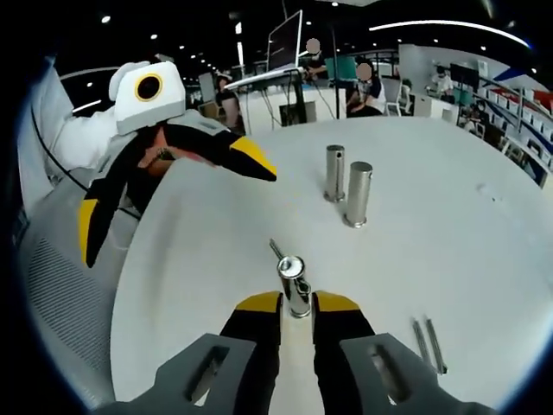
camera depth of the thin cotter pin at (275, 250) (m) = 0.166
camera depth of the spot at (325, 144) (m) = 0.354
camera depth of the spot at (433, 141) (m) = 0.355
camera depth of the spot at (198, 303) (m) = 0.133
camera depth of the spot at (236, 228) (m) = 0.201
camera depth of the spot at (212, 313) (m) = 0.126
